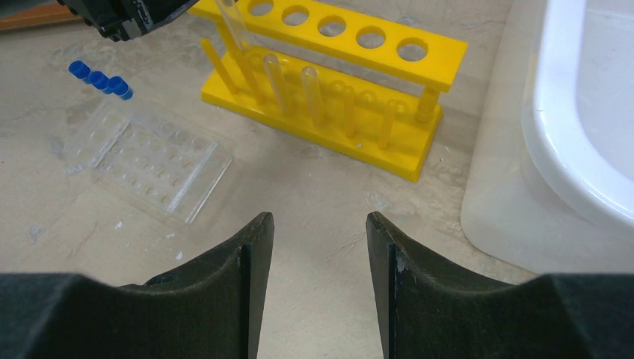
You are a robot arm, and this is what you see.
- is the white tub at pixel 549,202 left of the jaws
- no
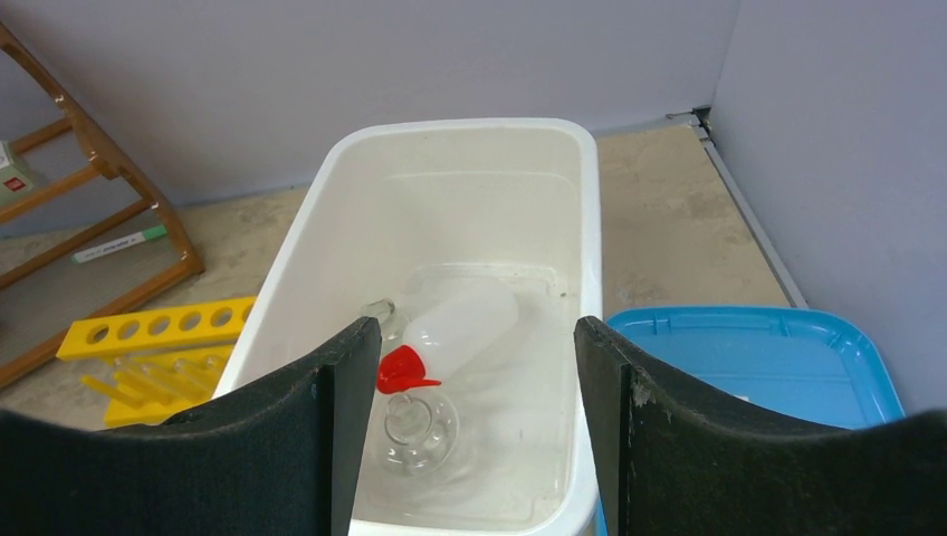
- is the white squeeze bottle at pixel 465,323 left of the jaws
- yes
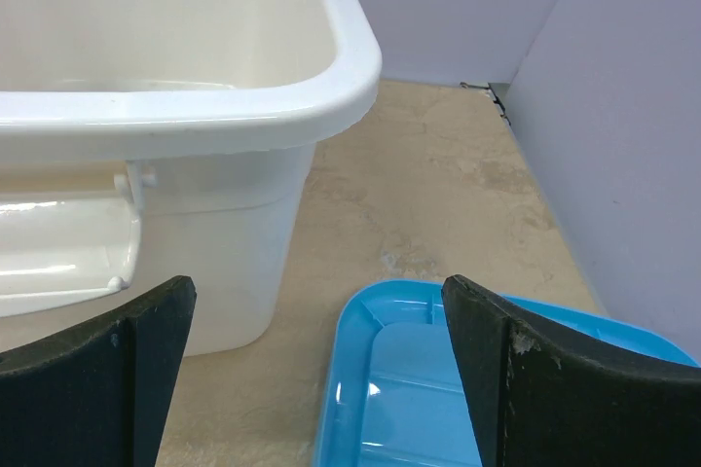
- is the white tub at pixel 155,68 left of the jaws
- yes
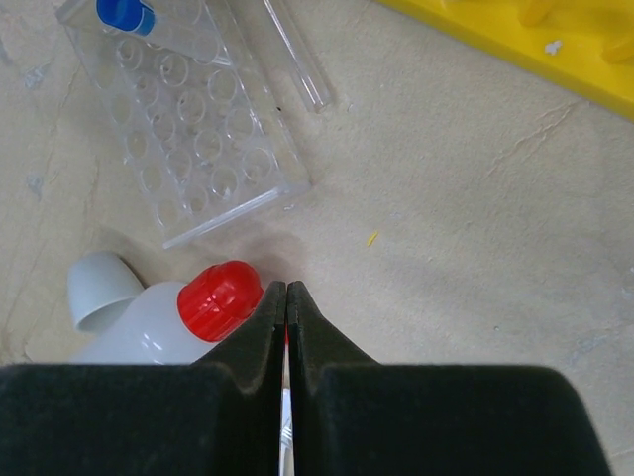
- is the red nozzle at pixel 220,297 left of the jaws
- yes
